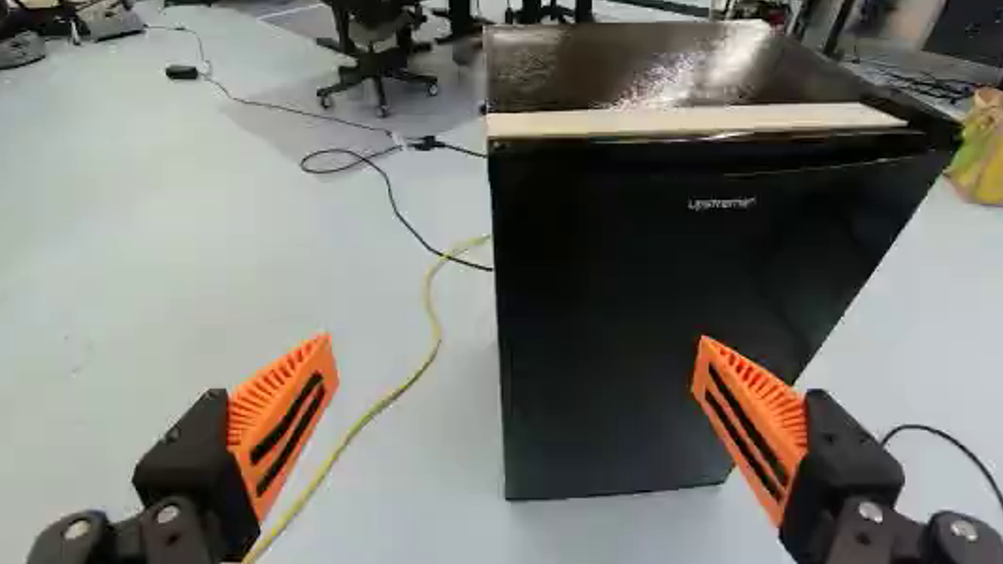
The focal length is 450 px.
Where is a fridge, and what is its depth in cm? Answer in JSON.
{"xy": [668, 289], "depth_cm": 53.2}
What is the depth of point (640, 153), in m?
0.426
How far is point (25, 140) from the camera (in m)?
2.200
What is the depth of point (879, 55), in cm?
285.4
